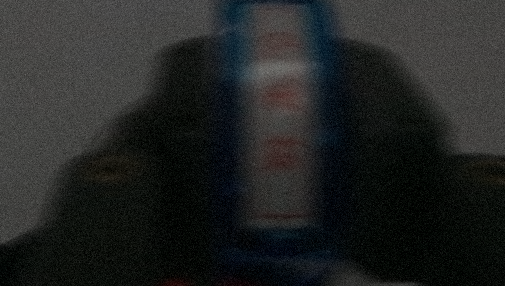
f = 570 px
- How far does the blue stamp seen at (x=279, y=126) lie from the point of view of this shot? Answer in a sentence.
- From the viewpoint of this photo, the blue stamp seen at (x=279, y=126) is 3.9 inches away.
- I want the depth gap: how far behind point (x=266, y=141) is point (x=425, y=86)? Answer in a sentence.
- Compared with point (x=266, y=141), point (x=425, y=86) is farther from the lens by 2.9 inches.
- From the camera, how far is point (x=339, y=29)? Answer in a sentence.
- From the lens, point (x=339, y=29) is about 7.0 inches away.
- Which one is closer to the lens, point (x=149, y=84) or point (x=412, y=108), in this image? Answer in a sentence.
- Of point (x=149, y=84) and point (x=412, y=108), the camera is closer to point (x=412, y=108).
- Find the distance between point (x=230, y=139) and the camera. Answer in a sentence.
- In this image, the depth of point (x=230, y=139) is roughly 3.9 inches.
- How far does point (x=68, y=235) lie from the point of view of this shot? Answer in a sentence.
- Point (x=68, y=235) sits 2.6 inches from the camera.
